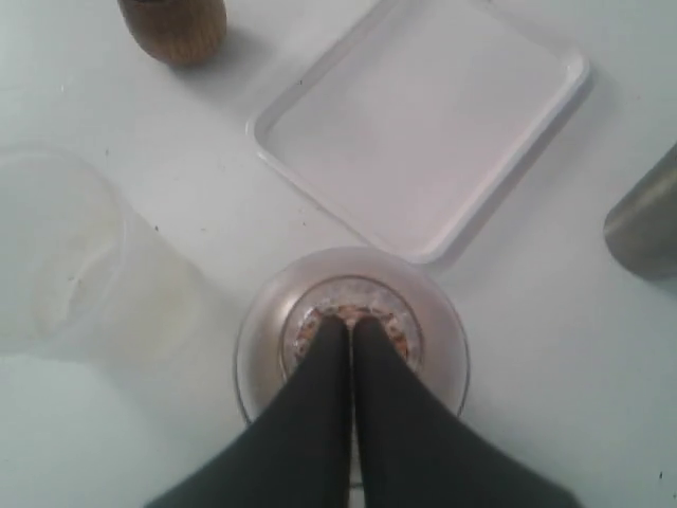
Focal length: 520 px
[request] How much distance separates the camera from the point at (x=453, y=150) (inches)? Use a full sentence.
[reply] The distance from the camera to the point at (x=453, y=150) is 15.5in.
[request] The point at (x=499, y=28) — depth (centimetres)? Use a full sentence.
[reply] The distance between the lens and the point at (x=499, y=28) is 43.4cm.
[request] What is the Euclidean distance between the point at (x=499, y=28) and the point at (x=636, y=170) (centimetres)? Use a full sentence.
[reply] The distance separating the point at (x=499, y=28) and the point at (x=636, y=170) is roughly 15.7cm.
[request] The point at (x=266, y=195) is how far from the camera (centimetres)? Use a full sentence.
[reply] From the viewpoint of this photo, the point at (x=266, y=195) is 38.5cm away.
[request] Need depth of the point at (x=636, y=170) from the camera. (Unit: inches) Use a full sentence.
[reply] Seen from the camera, the point at (x=636, y=170) lies at a depth of 15.4in.
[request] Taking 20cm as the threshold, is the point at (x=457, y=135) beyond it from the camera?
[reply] yes
